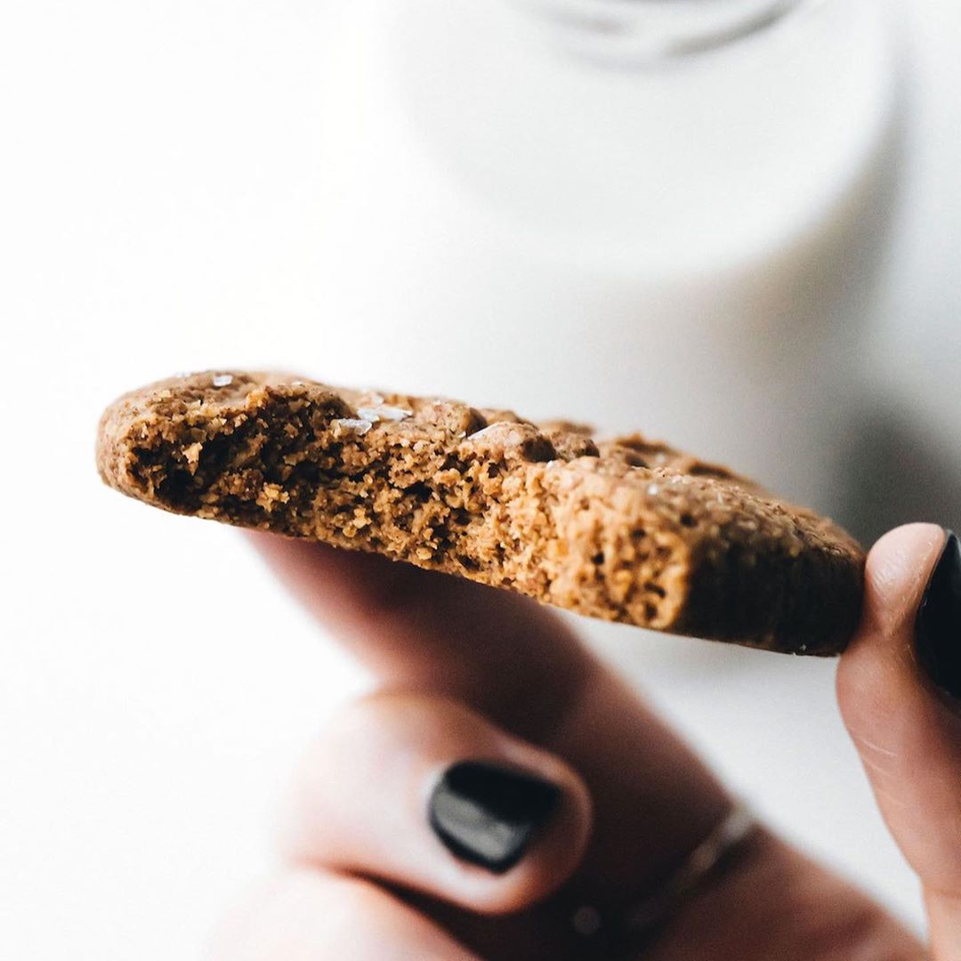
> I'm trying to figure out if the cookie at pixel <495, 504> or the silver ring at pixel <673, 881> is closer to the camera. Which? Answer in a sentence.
The cookie is closer.
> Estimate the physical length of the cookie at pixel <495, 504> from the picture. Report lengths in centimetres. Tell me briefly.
Somewhere around 5.6cm.
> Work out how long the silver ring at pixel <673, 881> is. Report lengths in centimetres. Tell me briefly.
Approximately 2.2cm.
